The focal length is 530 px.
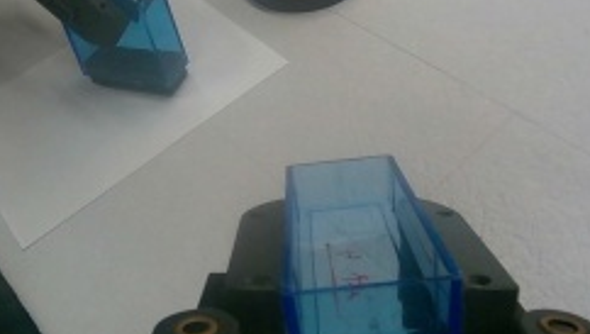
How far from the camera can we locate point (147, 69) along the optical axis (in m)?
0.253

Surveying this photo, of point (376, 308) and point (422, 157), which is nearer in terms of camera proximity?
point (376, 308)

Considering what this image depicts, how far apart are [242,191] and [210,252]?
0.030 m

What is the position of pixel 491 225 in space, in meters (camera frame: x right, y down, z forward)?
(0.073, 0.022, 0.195)

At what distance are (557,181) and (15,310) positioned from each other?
0.219 metres

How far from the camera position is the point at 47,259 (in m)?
0.217

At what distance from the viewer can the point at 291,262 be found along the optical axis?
85mm

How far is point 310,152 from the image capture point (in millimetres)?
229

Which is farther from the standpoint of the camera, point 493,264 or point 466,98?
point 466,98

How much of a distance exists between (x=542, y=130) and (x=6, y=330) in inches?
8.99

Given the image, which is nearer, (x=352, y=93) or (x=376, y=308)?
(x=376, y=308)

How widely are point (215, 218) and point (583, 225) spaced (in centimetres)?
14.0

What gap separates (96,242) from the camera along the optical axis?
0.219 metres

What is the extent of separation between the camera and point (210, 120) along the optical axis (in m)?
0.249

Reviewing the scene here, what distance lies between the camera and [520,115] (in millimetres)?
223

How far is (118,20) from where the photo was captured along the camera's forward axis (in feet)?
0.754

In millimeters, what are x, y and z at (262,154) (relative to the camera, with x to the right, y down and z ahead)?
(-14, -5, 233)
